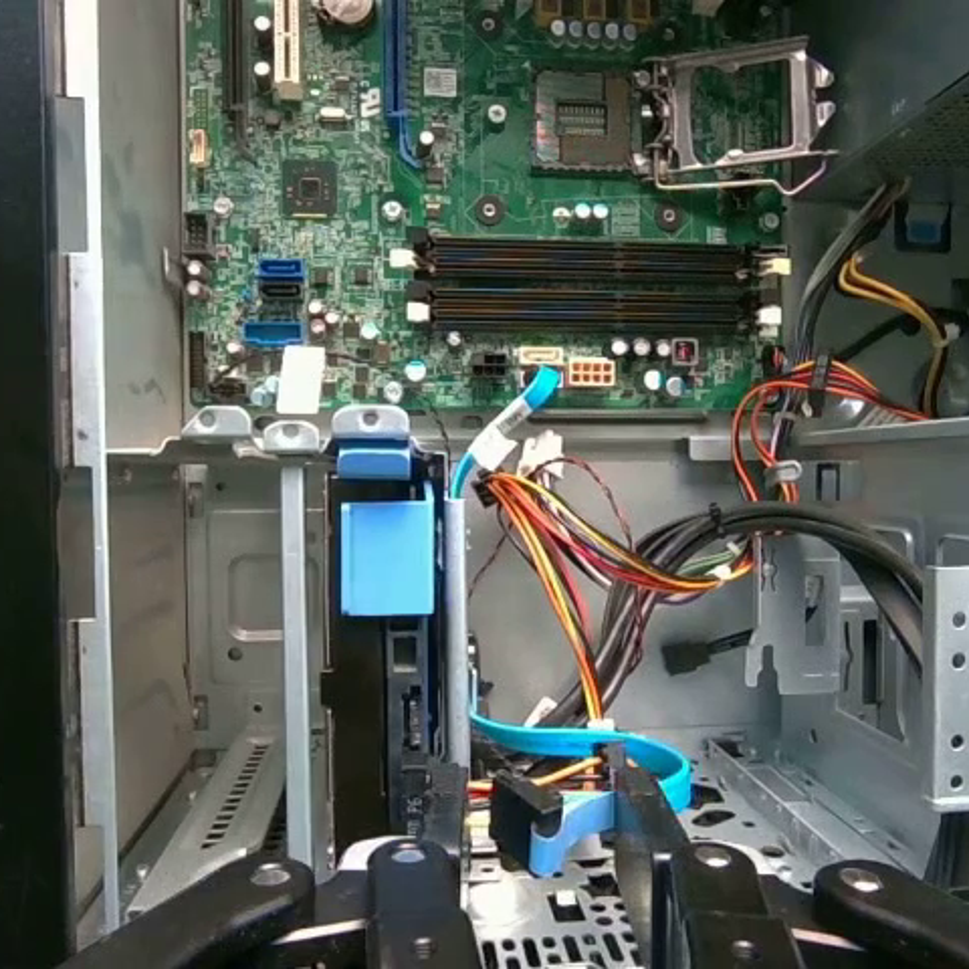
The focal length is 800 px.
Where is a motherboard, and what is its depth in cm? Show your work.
Location: (418, 202)
Endpoints: (186, 204), (782, 204)
Apparent size = 782 - 186 = 596 px
Physical size ≈ 24.6 cm
Depth = focal length · physical size / apparent size = 800 · 24.6 / 596 = 33.0 cm
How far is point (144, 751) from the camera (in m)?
0.25
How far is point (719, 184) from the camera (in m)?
0.33
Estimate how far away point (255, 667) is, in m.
0.34
